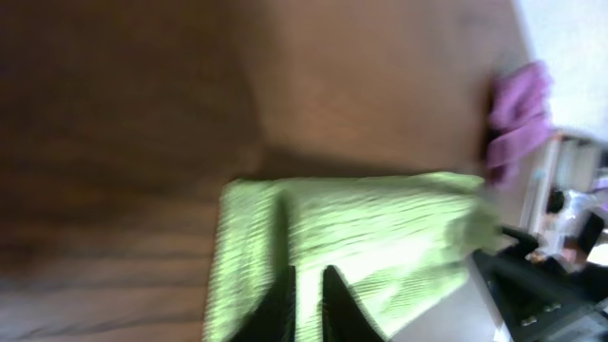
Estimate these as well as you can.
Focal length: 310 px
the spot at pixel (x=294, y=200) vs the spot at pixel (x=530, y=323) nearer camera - The spot at pixel (x=294, y=200).
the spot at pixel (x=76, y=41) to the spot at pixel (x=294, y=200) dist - 9 cm.
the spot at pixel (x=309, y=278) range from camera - 14 cm.
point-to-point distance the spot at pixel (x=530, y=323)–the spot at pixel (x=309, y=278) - 22 cm.
